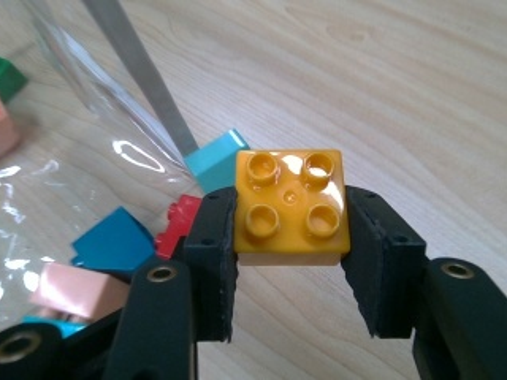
<question>Do you know how wide the square yellow studded brick is in centimeters?</question>
<answer>2.9 centimetres</answer>
